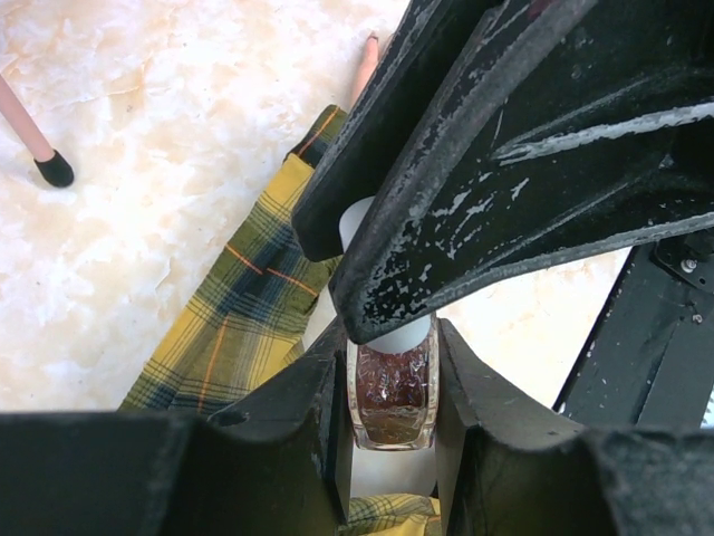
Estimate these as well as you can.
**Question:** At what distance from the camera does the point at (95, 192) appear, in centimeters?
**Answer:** 39.4 centimeters

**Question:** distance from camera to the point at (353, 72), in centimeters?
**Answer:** 48.4 centimeters

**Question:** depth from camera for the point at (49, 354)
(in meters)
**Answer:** 0.345 meters

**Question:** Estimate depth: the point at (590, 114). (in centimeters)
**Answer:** 7.3 centimeters

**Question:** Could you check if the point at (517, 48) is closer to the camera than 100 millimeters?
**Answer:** yes

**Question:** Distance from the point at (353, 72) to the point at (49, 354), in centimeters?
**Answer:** 35.7 centimeters

